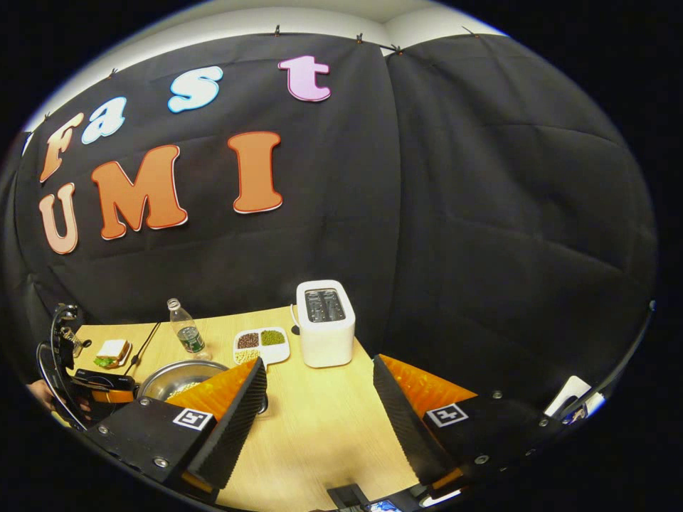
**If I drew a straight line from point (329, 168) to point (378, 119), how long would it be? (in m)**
They're about 0.291 meters apart.

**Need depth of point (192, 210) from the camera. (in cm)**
Roughly 62.2 centimeters.

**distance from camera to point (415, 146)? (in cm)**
It's about 71.2 centimeters away.

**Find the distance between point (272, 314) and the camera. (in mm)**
The camera is 709 millimeters from point (272, 314).

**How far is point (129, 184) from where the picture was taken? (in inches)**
Point (129, 184) sits about 19.1 inches away.

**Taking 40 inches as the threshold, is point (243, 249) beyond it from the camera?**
No

